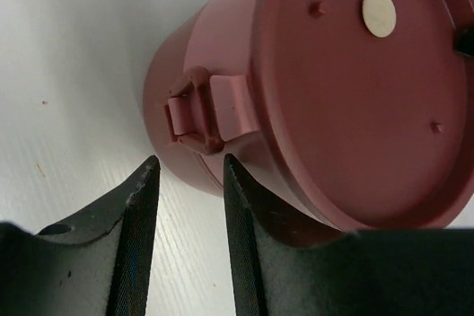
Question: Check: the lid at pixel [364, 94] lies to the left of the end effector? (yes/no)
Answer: no

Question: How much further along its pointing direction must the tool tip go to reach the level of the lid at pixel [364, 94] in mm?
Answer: 21 mm.

